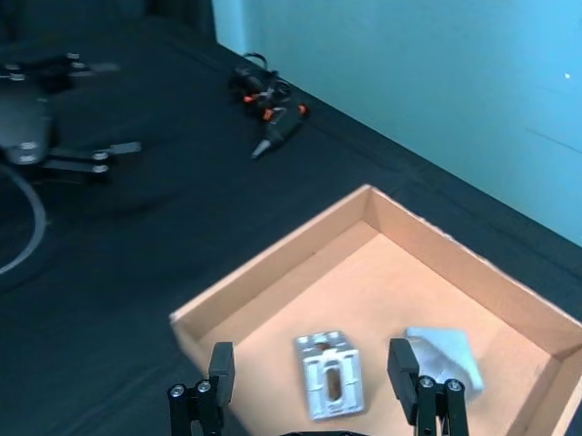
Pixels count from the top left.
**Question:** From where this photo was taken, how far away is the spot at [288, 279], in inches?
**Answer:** Approximately 12 inches.

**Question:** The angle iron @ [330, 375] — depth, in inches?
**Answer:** The angle iron @ [330, 375] sits about 10 inches away.

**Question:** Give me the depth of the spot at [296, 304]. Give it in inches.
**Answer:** Roughly 12 inches.

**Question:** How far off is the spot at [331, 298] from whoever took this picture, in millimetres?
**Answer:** About 304 millimetres.

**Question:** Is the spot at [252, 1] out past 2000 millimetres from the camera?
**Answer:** No.

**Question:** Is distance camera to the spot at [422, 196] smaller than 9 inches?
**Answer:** No.

